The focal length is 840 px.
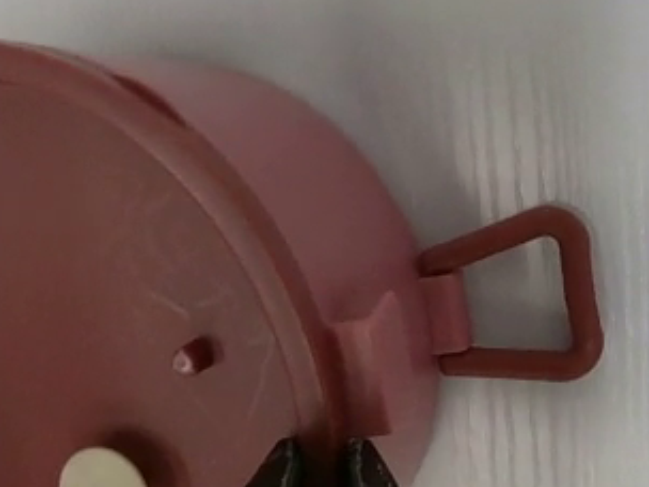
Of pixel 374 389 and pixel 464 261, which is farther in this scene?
pixel 464 261

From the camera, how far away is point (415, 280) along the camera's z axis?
187mm

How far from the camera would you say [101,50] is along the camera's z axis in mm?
227

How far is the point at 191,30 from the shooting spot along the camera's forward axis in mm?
216

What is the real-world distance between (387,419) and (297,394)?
0.65 inches

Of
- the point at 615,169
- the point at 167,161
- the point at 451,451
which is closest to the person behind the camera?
the point at 167,161

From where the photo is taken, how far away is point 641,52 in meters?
0.175

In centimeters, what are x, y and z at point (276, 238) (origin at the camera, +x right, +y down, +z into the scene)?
(-0.8, -0.1, 13.8)

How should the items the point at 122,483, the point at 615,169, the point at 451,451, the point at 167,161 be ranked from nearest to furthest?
the point at 167,161
the point at 122,483
the point at 615,169
the point at 451,451

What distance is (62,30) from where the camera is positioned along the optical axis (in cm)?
23.2

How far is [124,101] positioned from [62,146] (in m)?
0.022

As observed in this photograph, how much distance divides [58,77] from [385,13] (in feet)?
0.269

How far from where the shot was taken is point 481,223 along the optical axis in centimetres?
19.3

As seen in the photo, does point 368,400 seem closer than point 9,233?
Yes

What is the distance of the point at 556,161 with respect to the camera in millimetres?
185

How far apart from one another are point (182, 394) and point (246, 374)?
0.016 metres

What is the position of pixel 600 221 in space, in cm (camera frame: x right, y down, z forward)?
(6.0, -0.5, 18.2)

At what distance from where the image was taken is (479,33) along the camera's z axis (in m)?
0.188

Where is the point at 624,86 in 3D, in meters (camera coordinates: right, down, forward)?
(0.063, -0.032, 0.177)

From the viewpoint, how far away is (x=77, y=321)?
0.534 feet

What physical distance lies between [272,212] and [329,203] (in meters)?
0.024

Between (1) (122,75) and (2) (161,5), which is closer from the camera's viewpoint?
(1) (122,75)

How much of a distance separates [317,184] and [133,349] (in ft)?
0.155
